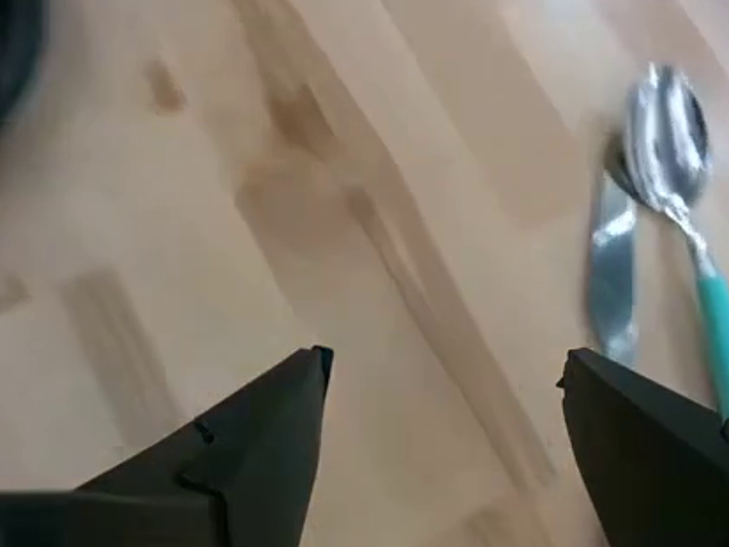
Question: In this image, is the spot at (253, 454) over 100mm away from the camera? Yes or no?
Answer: no

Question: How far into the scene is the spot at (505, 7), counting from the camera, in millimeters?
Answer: 240mm

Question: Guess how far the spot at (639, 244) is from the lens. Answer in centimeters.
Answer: 22.1cm

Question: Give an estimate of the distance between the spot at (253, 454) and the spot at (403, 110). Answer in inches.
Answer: 7.0in

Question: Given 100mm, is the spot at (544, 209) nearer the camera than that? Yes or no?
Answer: no

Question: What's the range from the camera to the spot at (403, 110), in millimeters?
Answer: 223mm

